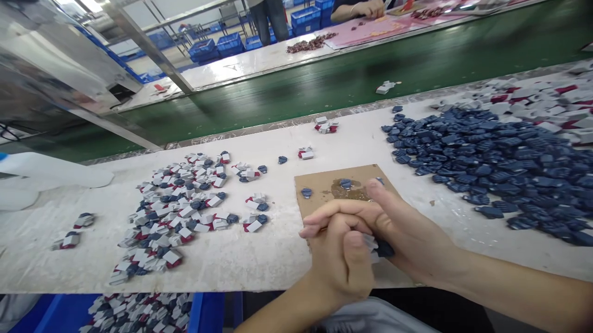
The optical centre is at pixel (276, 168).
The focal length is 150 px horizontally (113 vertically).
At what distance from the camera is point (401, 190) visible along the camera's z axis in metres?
0.24

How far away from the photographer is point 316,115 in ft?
1.25

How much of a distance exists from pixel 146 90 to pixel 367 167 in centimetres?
123.1

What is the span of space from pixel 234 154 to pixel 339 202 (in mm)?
296

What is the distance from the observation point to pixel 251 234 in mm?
252

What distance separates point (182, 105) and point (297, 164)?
69.9 centimetres

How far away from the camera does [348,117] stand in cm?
35.6

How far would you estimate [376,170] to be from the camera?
0.871ft

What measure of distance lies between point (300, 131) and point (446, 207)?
31.3 cm

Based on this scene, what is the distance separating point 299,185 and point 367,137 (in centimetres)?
20.3

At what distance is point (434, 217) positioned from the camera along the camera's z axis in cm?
21.3

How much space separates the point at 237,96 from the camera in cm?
61.0

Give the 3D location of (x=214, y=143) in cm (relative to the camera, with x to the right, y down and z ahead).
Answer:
(-17.3, -9.3, 41.1)

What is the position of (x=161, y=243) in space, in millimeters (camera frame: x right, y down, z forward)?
(-203, 176, 260)

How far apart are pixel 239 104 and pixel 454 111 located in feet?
2.09

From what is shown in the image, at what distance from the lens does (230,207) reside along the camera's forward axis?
29.3cm

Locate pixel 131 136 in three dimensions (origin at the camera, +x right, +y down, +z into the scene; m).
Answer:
(-0.374, -0.110, 0.378)

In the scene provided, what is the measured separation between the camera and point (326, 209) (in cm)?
14.0
